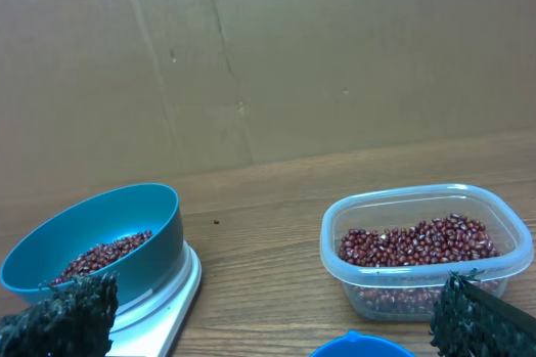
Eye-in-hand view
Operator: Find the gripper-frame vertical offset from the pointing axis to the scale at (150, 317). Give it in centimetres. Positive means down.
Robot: 18.4
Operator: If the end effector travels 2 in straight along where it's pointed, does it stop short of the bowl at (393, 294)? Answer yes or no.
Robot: yes
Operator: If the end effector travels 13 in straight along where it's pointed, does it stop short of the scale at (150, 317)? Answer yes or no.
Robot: no
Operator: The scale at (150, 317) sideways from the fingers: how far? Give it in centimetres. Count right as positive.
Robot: -12.3
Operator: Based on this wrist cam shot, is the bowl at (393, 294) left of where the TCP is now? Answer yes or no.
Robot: no
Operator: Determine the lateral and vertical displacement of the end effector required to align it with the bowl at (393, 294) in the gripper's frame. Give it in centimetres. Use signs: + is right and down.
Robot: 8.5, 11.8
